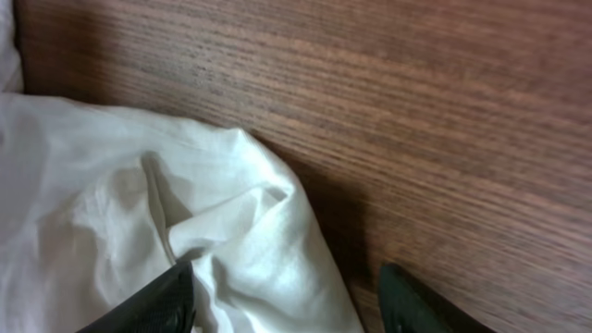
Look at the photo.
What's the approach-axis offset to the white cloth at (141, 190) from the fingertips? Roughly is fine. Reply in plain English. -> Ignoring sideways offset, the white cloth at (141, 190) is ahead of the fingertips along the tool axis by 0.03 metres.
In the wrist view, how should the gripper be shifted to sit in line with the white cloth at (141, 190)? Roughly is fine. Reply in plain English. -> Lining the jaws up with the white cloth at (141, 190) requires a translation of 0.06 metres to the left and 0.02 metres up.
